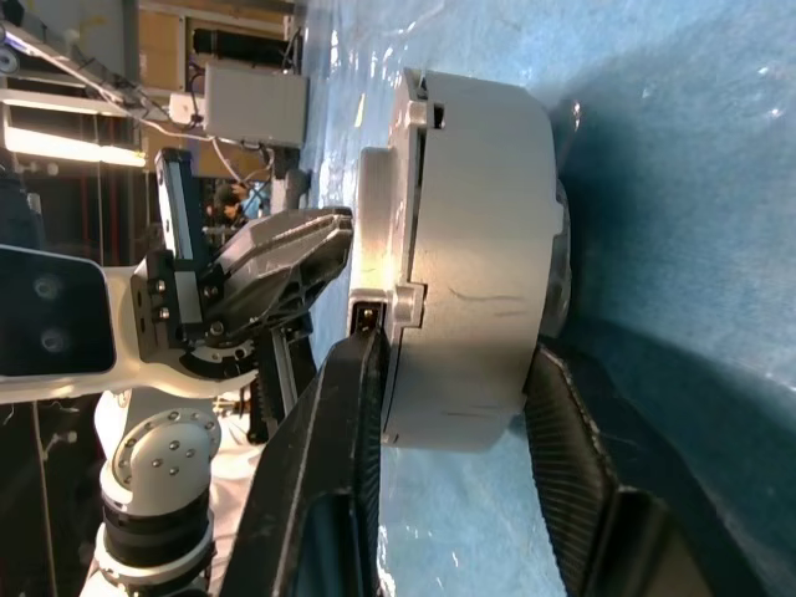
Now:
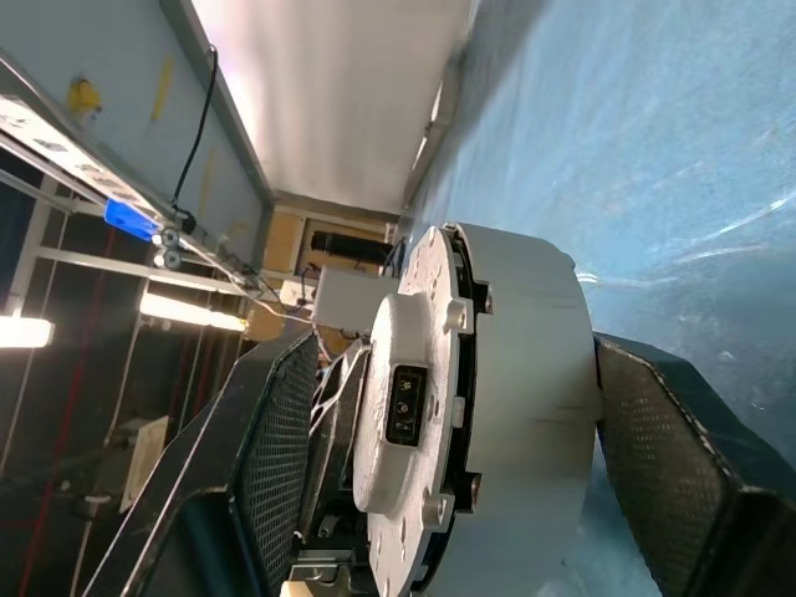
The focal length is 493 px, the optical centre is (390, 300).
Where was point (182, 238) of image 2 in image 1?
[10, 32]
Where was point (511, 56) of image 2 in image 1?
out of view
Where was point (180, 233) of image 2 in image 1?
[6, 24]
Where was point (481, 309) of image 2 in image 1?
moved
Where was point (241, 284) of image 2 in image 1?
[120, 101]
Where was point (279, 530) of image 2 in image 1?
on the gripper
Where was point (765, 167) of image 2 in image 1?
out of view
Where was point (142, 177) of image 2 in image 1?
out of view
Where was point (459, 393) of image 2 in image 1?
moved
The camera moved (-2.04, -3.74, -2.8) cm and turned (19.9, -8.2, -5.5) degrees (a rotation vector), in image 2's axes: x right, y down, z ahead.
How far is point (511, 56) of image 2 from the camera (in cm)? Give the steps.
Match in image 1: out of view, so can't triangulate
Estimated depth ≈ 44.3 cm
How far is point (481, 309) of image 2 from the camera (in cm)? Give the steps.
Match in image 1: it moved, so can't triangulate
Estimated depth ≈ 9.6 cm
